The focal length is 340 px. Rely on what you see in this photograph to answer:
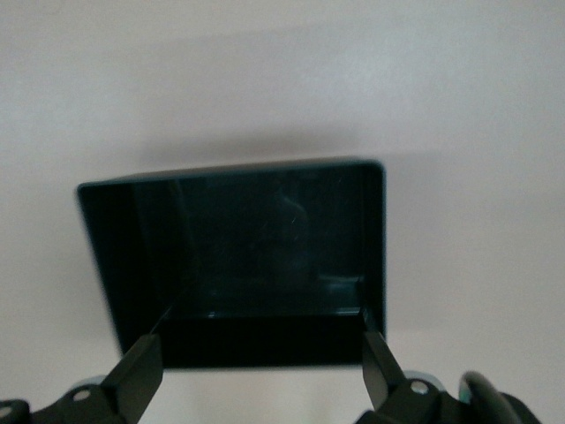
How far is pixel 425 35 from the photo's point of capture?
377 millimetres

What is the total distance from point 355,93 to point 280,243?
8.06 inches

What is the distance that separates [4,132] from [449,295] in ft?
2.10

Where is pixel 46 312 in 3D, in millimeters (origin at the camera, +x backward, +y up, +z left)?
(-532, -156, 375)

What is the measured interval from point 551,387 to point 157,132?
0.66 m

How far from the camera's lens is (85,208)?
1.145 feet

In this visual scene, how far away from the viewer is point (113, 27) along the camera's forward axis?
0.40 metres

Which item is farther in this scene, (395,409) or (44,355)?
(44,355)

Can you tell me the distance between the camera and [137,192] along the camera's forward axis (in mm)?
425

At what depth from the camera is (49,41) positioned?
411 millimetres

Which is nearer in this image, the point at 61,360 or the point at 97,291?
the point at 97,291

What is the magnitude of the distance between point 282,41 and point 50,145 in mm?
331

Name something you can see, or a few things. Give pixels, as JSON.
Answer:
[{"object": "box", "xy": [376, 238]}]

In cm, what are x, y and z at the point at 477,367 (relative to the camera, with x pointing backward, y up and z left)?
(-49.8, -22.7, -28.3)

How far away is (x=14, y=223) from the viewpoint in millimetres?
489

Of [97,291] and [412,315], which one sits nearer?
[412,315]

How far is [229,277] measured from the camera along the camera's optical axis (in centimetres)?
46.0

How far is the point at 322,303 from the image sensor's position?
17.97 inches
